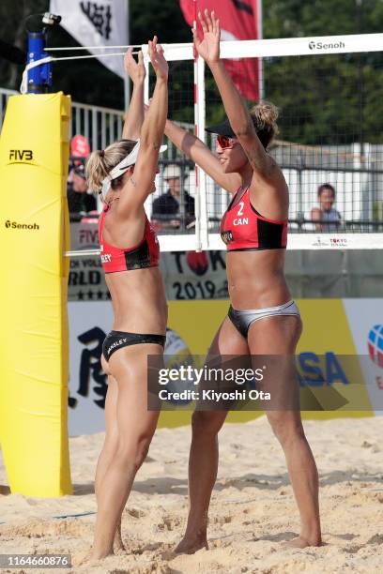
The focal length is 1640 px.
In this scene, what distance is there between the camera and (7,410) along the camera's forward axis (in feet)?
36.0

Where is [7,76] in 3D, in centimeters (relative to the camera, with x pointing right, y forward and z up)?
(-574, 5132, 659)

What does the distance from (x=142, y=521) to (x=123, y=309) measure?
229 cm

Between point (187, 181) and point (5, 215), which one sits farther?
point (187, 181)

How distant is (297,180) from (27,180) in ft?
34.6

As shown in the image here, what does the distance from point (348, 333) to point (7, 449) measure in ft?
19.6

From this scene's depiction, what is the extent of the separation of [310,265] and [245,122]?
12.5 m

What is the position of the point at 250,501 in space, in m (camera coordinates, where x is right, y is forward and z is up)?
(0.38, 10.65, -1.39)

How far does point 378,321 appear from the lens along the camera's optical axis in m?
16.2

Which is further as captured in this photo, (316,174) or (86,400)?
(316,174)

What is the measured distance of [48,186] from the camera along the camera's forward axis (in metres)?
10.8

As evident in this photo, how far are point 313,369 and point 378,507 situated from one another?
6087mm

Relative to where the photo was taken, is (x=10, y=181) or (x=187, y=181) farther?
(x=187, y=181)

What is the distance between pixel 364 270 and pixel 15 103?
9900 mm

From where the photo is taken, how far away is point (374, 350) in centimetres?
1619

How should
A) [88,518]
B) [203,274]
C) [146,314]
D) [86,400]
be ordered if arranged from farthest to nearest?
1. [203,274]
2. [86,400]
3. [88,518]
4. [146,314]

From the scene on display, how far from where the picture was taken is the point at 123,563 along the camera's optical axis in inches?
290

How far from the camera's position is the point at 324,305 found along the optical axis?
1630 cm

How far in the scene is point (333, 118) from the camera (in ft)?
179

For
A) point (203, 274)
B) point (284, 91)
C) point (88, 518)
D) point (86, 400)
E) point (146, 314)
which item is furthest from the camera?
point (284, 91)

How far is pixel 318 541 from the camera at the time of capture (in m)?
8.05

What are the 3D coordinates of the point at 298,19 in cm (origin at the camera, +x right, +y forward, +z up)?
(451, 6946, 1134)

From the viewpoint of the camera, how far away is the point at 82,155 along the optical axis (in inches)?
780
